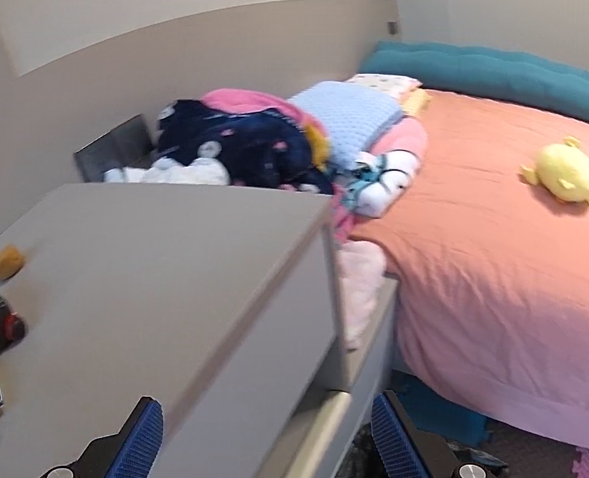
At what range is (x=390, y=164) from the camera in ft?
2.723

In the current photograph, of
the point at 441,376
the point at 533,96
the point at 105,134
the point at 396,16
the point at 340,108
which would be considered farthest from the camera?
the point at 396,16

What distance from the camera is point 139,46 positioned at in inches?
25.29

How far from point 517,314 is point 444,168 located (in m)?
0.454

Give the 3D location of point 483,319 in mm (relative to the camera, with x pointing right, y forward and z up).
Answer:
(362, 632, -139)

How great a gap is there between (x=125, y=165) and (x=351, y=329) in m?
0.516

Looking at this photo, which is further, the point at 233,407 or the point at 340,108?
the point at 340,108

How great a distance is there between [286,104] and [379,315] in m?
0.417

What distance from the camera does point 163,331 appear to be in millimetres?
232

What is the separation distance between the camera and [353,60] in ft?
5.269

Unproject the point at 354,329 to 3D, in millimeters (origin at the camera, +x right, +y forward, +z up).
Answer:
(97, 574, -142)

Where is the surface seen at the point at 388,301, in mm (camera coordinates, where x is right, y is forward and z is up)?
(173, 659, -109)

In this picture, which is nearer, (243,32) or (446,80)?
(243,32)

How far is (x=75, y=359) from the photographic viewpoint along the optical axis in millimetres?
221

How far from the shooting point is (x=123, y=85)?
631 millimetres

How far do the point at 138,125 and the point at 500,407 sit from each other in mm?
993

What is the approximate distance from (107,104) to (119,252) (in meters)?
0.433

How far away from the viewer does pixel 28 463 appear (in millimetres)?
152

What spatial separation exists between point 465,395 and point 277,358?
657mm

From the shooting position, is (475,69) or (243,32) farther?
(475,69)

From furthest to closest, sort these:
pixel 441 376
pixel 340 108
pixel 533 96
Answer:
pixel 533 96
pixel 340 108
pixel 441 376

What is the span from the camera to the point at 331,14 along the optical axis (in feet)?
4.463

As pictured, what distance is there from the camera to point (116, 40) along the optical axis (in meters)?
0.589
